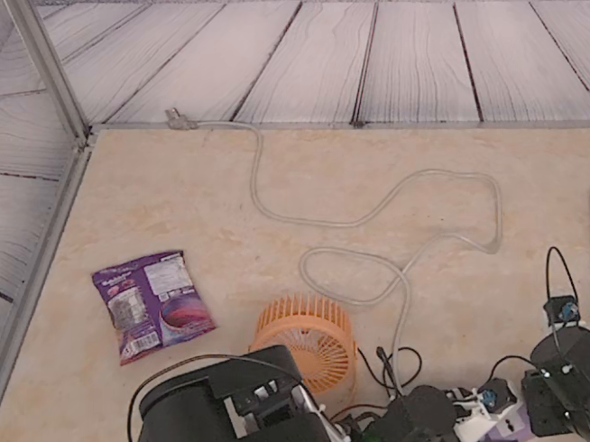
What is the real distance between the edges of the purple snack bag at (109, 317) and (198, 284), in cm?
13.0
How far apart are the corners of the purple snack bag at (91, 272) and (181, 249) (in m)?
0.134
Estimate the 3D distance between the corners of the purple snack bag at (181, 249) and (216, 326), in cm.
13.9
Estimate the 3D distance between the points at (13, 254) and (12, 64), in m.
0.297
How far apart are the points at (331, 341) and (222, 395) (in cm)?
32.7
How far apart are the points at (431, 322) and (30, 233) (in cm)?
66.8
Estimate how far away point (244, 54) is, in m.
1.152
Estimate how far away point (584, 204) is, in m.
1.119
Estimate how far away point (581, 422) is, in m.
0.669
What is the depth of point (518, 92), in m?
1.215
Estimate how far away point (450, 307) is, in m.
1.005
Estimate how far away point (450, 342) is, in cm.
96.3
